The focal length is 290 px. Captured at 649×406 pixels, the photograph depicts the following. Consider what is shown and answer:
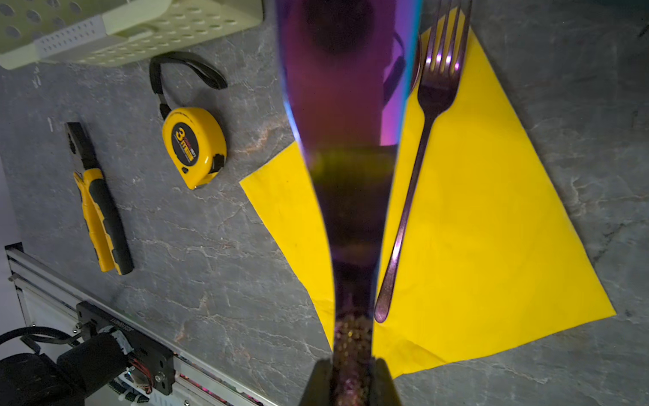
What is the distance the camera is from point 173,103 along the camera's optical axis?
0.959 feet

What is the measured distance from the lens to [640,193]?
0.470ft

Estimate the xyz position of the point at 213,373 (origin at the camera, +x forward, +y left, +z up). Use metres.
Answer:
(0.368, 0.136, -0.200)

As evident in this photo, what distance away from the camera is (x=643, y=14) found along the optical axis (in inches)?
5.11

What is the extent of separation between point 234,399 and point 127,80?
357mm

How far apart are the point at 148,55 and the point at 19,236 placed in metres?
0.52

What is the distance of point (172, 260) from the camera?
0.35 m

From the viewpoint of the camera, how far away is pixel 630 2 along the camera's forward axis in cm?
13.1

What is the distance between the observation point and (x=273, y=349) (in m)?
0.31

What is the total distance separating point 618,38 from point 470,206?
10.7cm

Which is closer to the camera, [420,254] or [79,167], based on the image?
[420,254]

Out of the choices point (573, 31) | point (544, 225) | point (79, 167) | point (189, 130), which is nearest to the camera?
point (573, 31)

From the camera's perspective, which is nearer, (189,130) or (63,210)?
(189,130)

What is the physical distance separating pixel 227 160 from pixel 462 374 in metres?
0.26

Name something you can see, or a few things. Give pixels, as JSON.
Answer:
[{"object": "knife", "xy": [350, 97]}]

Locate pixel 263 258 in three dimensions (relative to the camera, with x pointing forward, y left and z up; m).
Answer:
(0.283, 0.057, -0.050)

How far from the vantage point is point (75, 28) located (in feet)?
0.65

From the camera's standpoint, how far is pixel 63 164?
41.4cm
